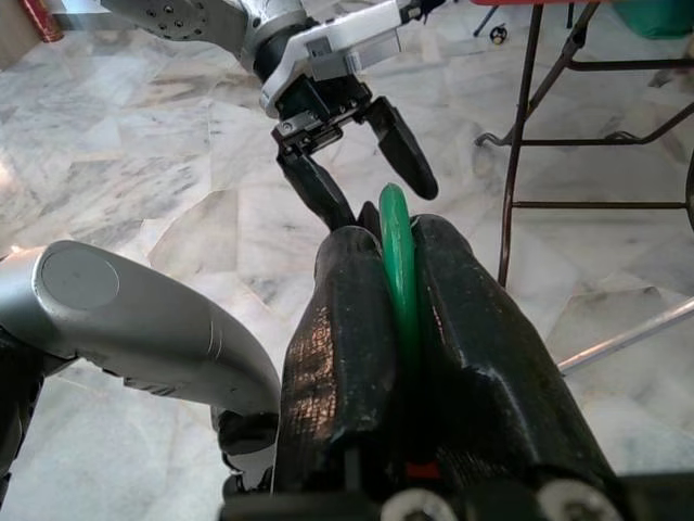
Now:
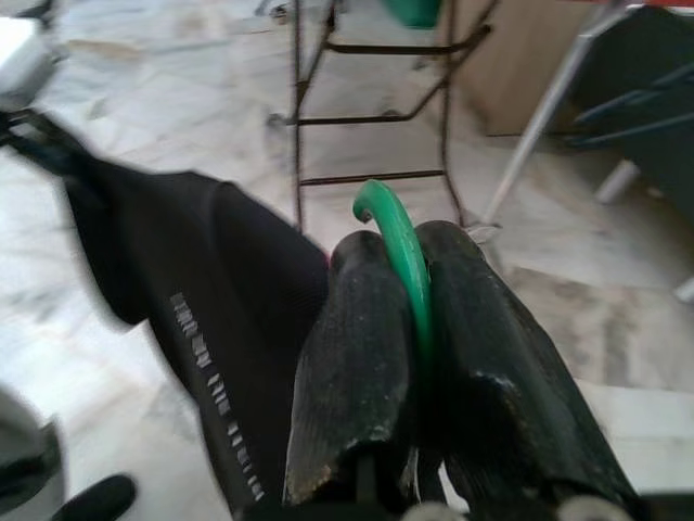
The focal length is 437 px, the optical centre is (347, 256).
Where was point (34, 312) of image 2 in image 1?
[263, 293]
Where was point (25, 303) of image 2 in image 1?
[257, 285]
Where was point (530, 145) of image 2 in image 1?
out of view
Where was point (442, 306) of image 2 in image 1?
on the gripper
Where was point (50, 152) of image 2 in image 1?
moved
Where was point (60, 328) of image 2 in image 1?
[279, 311]
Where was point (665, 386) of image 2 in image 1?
out of view
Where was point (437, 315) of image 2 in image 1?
on the gripper
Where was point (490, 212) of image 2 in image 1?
out of view
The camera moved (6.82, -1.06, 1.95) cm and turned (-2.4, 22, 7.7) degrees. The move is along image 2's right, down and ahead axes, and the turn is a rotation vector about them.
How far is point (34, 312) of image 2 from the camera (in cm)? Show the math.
Same point in image 1: (263, 293)
Lens distortion: small
Without the rotation = (263, 293) rotated by (2.4, -22, -7.7) degrees = (72, 304)
Parallax in x = 72 - 34 = 38 px
Pixels from centre = 72 - 347 = -275 px
Depth = (focal length · move right - pixels from centre · move ahead) / parallax = (437 · 6.82 - (-275) · 1.95) / 38 = (2980.34 - (-536.25)) / 38 = 3516.59 / 38 = 92.5 cm
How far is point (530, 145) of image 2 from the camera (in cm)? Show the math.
Same point in image 1: out of view, so can't triangulate
Depth ≈ 74.1 cm
